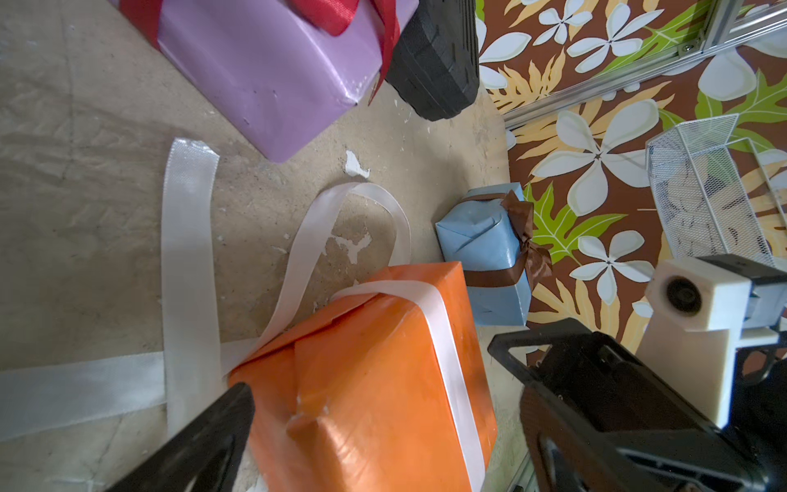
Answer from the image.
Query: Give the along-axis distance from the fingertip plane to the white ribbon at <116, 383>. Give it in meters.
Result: 0.012 meters.
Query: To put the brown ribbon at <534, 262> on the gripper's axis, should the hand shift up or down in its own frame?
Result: Down.
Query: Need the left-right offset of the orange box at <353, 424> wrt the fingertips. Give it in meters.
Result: Left 0.014 meters.
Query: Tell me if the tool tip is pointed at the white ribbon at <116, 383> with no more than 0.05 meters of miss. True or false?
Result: False.
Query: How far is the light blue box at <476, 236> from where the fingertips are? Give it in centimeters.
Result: 23.7 centimeters.
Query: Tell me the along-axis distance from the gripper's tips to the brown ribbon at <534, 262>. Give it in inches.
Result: 9.9 inches.
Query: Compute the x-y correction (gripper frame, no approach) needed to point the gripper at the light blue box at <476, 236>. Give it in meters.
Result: Right 0.094 meters / down 0.044 meters.
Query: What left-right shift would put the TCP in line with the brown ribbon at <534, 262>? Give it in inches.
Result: Right 7.4 inches.
